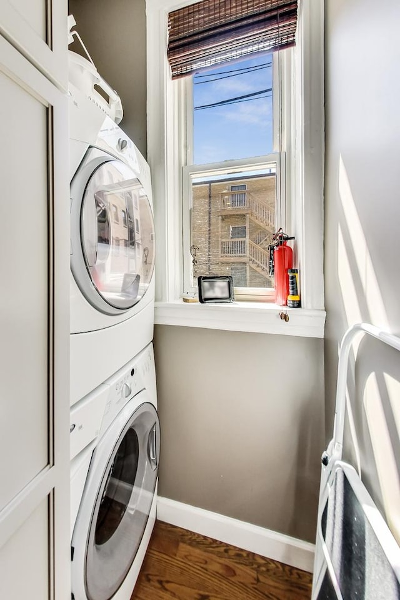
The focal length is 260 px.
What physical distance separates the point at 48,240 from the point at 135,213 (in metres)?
0.55

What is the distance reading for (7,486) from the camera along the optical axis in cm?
40

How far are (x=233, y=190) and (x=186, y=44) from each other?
720 millimetres

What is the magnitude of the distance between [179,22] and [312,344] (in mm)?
1654

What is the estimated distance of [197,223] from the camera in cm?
145

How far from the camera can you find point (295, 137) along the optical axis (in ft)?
4.06

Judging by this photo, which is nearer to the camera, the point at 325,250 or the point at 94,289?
the point at 94,289

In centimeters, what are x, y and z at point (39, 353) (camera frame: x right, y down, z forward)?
(-28, 9, 47)

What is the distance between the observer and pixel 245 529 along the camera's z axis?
4.00ft

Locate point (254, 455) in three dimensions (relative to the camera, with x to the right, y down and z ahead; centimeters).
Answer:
(25, 72, 121)

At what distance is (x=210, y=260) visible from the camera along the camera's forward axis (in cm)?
144

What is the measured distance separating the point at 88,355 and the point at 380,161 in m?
0.91

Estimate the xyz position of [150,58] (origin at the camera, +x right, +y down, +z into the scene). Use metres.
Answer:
(-0.24, -1.18, 1.29)

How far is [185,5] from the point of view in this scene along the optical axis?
4.09 feet

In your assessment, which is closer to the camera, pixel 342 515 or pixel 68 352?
pixel 68 352

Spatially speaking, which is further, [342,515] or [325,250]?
[325,250]

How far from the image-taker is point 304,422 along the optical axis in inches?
44.8

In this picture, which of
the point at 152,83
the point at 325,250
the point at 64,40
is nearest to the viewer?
the point at 64,40

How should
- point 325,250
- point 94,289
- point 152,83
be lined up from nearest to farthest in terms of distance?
point 94,289
point 325,250
point 152,83

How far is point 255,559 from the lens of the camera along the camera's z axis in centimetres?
118

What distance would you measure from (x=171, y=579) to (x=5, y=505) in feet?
3.68

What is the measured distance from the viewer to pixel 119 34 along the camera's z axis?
136cm

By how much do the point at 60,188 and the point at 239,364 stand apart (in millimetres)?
992
